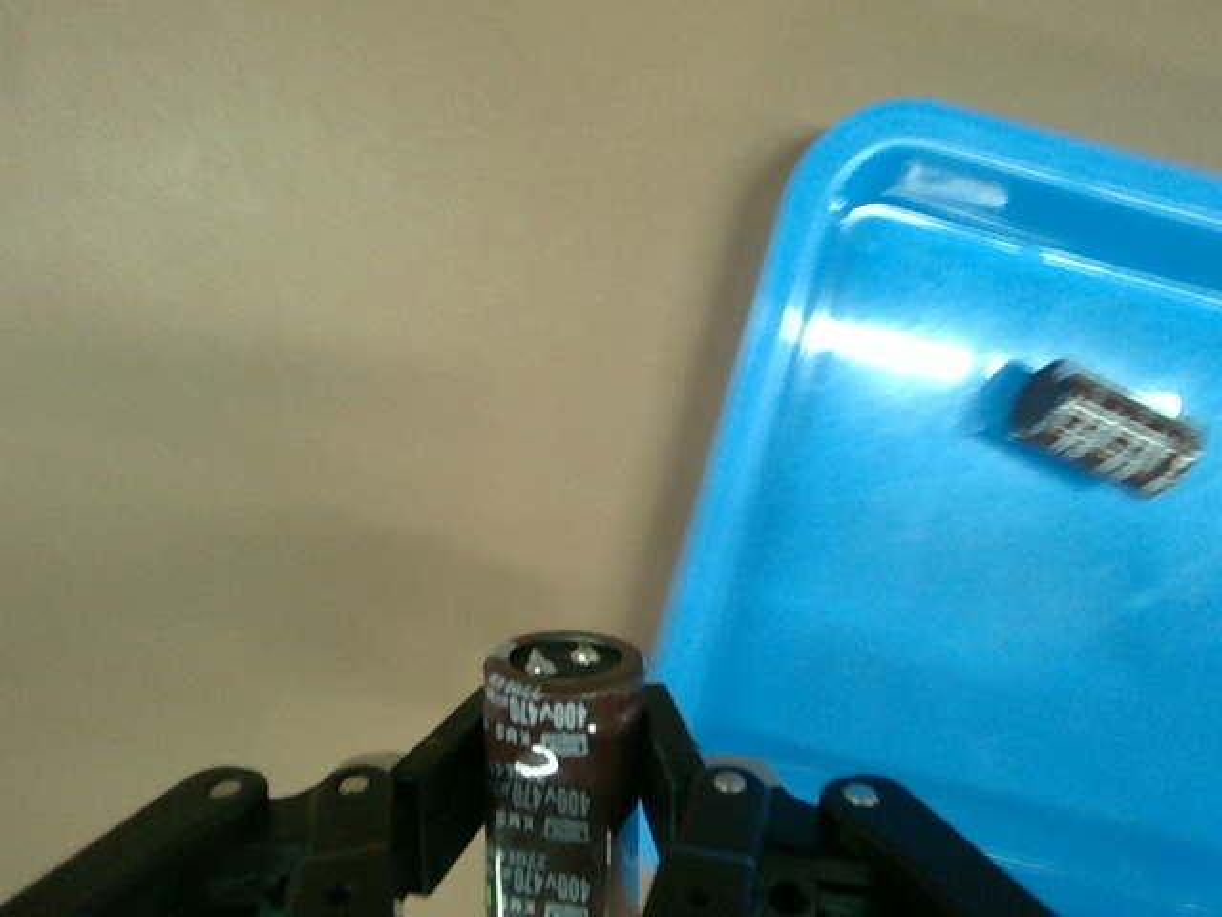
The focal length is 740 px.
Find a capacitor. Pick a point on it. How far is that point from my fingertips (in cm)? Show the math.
Where the fingertips would meet: at (570, 746), depth: about 16.4 cm
Capacitor: at (562, 692), depth: about 11.9 cm
Ahead = object depth - fingertip depth = 11.9 - 16.4 = -4.5 cm
Right of the fingertips: about 0.2 cm
Down from the fingertips: about -2.6 cm
Total distance = sqrt(ahead^2 + right^2 + down^2) = sqrt((-4.5)^2 + 0.2^2 + (-2.6)^2) = 5.2 cm
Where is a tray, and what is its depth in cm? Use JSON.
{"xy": [923, 606], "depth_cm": 26.4}
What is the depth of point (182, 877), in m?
0.09
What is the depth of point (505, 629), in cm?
26.9
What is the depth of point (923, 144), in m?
0.22
